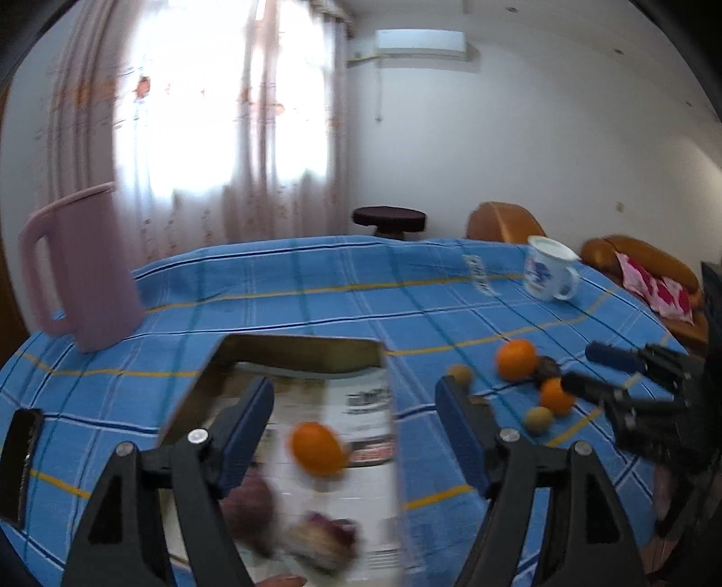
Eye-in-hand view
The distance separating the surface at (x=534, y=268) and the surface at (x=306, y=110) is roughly 76 inches.
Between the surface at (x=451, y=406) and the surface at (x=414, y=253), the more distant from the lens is the surface at (x=414, y=253).
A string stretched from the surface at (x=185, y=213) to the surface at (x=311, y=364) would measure 44 inches.
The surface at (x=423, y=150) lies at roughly 84 inches from the camera.
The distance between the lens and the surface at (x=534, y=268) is 16 inches.
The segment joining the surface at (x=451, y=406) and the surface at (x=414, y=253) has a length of 15 inches.
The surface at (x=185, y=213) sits 39 inches from the camera.
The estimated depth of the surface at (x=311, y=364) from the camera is 10 inches.
